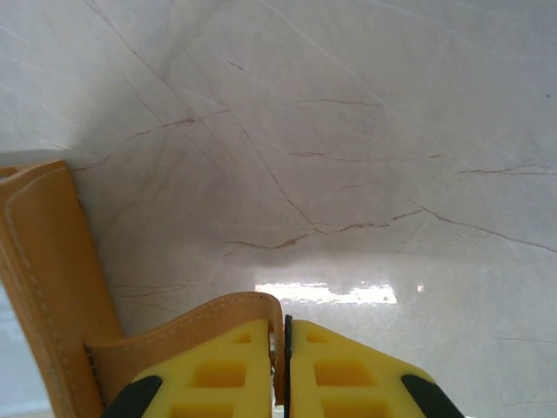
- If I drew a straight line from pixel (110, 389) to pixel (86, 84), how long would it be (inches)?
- 4.1in.
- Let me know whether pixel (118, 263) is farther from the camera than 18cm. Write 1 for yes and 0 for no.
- 0
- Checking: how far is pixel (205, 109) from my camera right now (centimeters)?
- 11.4cm.
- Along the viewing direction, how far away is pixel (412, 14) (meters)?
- 0.097m.
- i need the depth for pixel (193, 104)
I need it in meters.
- 0.114m.
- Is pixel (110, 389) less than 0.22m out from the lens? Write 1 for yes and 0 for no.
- 1
